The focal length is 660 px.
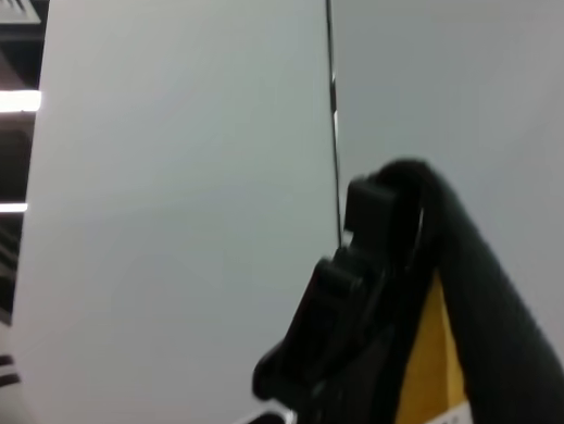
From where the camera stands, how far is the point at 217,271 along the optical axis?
0.738 metres

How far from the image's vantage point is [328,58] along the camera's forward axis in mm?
786

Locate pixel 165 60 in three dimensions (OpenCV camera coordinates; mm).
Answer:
(-142, -186, 814)

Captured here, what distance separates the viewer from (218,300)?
72.7cm

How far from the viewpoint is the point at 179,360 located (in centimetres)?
71.0

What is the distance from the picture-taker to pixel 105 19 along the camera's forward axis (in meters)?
0.841

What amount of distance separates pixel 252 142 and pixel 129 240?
182 millimetres

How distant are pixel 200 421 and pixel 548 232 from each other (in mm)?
410

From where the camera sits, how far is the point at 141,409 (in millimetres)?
697

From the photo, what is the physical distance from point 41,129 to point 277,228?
0.322 metres

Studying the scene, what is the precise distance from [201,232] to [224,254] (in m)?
0.039

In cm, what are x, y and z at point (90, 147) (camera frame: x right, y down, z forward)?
(-23.0, -7.8, 80.3)

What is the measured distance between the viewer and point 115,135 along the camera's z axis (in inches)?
31.57

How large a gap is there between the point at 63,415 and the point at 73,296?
0.425ft

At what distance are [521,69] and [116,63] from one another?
483mm

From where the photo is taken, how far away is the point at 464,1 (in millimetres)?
786

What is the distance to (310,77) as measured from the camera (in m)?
0.783

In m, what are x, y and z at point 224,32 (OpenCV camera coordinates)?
(-0.070, -0.220, 0.812)
